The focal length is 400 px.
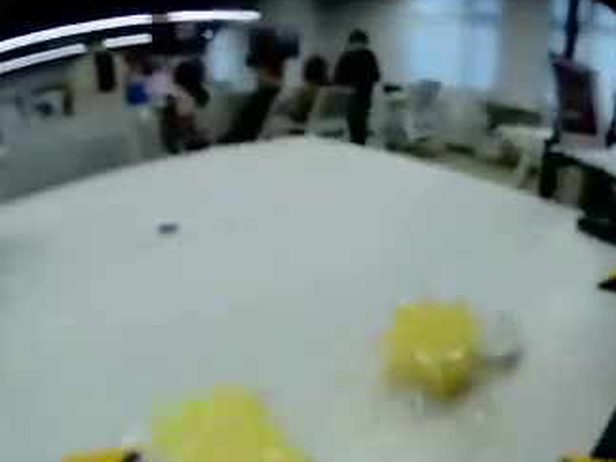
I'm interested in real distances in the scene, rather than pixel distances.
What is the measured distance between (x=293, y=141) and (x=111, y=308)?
0.988 m

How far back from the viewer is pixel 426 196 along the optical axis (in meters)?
0.730

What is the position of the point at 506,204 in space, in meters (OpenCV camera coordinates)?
(0.387, -0.059, 0.714)

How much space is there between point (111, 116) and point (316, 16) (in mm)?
5628

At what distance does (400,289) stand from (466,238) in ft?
0.629

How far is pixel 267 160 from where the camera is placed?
102.3 cm

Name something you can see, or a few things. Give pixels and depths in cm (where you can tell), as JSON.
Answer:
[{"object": "background office", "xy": [297, 92]}, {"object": "white table", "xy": [202, 253], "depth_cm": 51.0}, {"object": "rounder block", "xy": [434, 345], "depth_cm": 27.6}]

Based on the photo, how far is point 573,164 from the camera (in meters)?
0.729

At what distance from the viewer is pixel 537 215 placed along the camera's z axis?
2.145 ft

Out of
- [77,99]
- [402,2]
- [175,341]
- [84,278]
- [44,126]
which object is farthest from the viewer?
[402,2]

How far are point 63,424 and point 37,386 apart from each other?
0.208ft

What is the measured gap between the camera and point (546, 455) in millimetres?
206

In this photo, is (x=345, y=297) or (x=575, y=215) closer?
(x=345, y=297)

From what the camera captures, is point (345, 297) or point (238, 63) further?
point (238, 63)

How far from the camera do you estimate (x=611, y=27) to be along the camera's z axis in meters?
2.803

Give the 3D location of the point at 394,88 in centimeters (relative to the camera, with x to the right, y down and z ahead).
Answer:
(99.4, -173.0, 449.7)

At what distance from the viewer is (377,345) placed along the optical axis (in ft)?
1.101

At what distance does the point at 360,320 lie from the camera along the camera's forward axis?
369 millimetres
